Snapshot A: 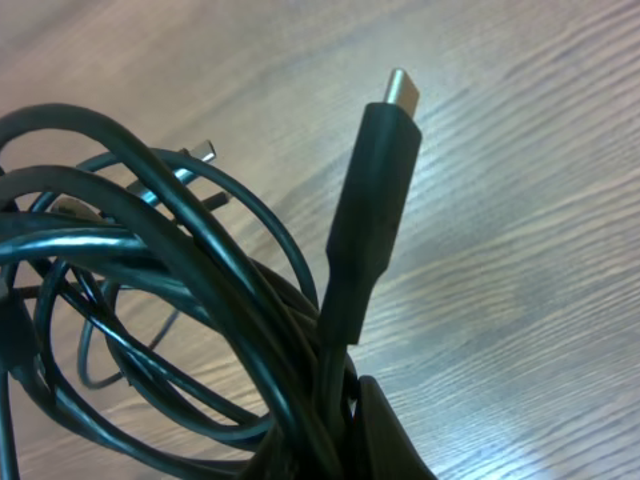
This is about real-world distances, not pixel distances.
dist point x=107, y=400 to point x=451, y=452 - 33.6 cm
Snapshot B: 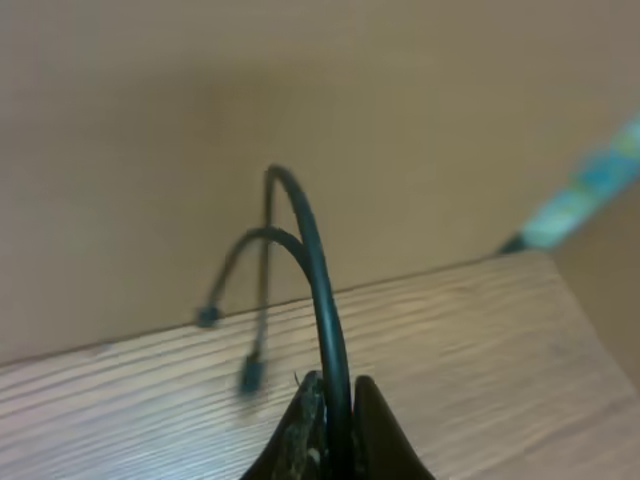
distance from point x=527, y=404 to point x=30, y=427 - 37.4 cm
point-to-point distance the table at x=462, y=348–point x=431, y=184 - 16.0 cm
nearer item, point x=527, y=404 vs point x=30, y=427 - point x=30, y=427
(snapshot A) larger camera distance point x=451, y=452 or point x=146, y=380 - point x=451, y=452
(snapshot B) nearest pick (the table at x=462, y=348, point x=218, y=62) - point x=218, y=62
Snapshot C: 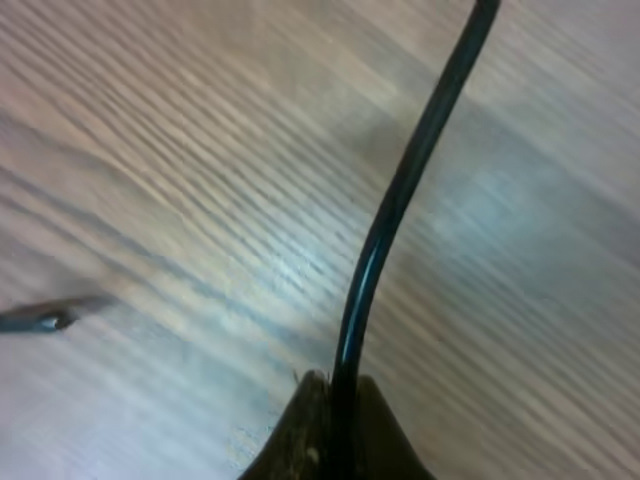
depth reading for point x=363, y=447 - 6.4 cm
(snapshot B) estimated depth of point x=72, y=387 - 31.4 cm
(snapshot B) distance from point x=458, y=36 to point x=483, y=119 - 7.5 cm
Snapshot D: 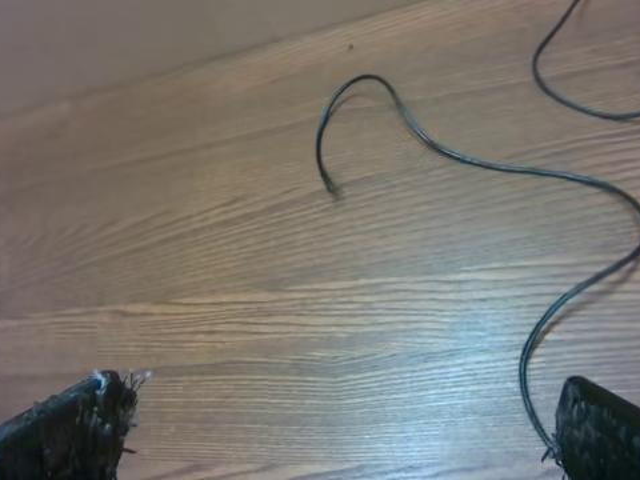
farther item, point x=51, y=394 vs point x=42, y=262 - point x=42, y=262
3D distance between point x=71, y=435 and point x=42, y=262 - 61.4 cm
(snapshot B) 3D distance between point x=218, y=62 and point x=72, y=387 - 25.7 cm
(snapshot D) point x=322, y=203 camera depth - 48.1 cm
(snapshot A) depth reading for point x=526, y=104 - 34.5 cm
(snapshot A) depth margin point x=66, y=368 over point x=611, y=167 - 12.5 cm
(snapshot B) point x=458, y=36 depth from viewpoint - 21.1 cm
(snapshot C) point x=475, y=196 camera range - 14.0 cm
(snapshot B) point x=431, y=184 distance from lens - 31.2 cm
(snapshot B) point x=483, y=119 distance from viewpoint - 27.2 cm
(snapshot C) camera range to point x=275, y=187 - 15.0 cm
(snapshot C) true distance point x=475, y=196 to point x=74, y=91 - 14.6 cm
